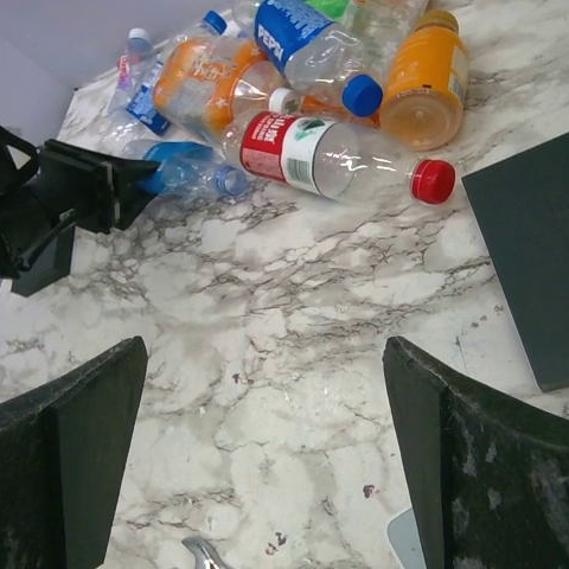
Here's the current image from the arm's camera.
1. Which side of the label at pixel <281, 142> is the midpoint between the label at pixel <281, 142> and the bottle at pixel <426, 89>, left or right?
right
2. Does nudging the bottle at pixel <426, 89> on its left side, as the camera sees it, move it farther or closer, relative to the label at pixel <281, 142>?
farther
